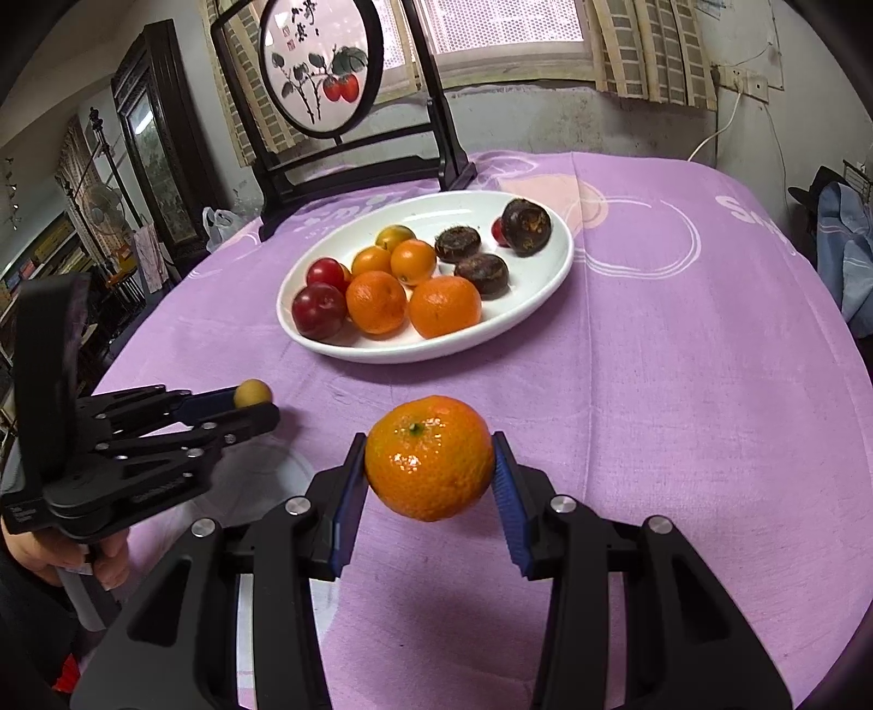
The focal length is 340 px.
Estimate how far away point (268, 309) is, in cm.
32.2
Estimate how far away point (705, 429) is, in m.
0.130
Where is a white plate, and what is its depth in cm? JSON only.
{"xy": [534, 277], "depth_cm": 24.6}
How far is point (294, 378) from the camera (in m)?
0.240
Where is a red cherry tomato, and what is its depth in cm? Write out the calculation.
Pixel: (320, 312)
Opposite edges: (309, 338), (328, 284)
Size in pixels = sqrt((328 - 309)^2 + (338 - 284)^2) = 57 px
Physical size: about 3.8 cm
Depth = focal length * physical size / size in pixels = 340 * 3.8 / 57 = 22.7 cm
